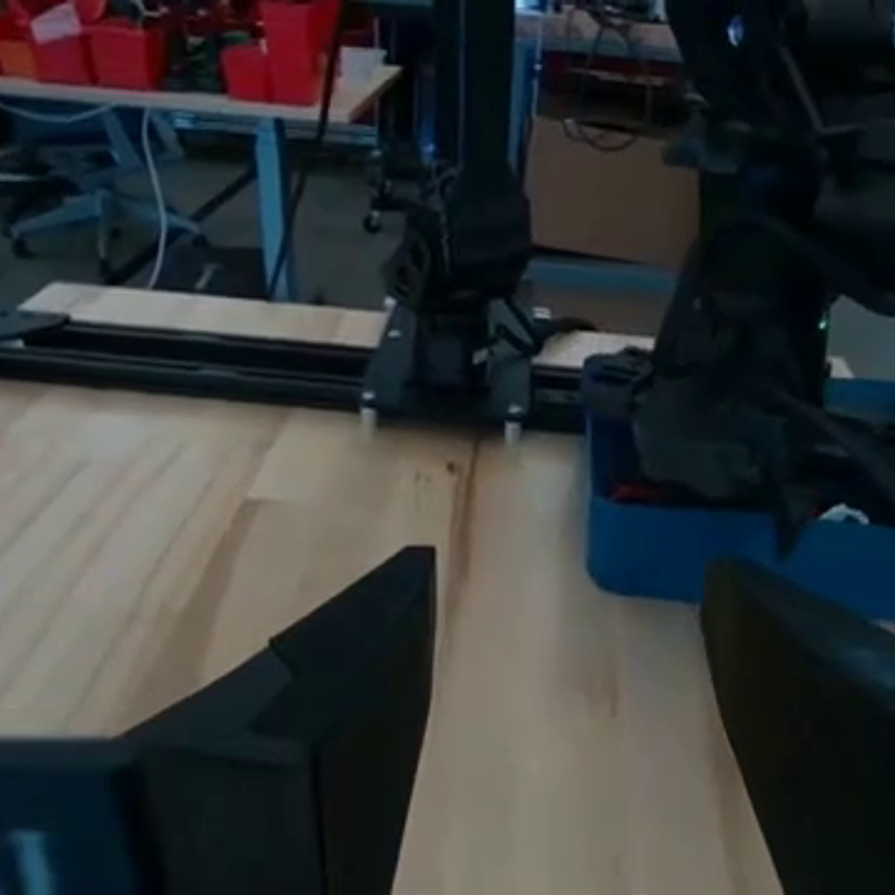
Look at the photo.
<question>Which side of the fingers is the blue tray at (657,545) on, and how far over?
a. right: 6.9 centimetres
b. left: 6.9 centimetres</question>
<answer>a</answer>
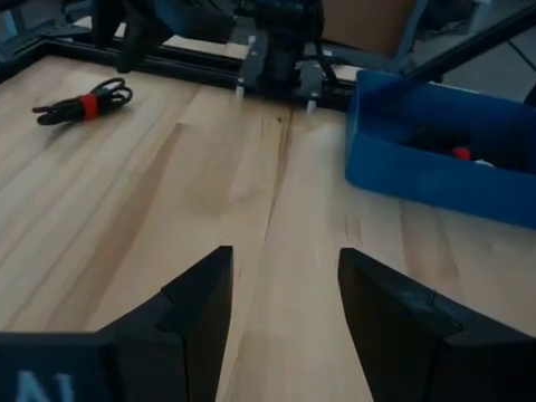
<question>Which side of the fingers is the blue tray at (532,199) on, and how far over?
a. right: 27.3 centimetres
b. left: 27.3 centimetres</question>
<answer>a</answer>
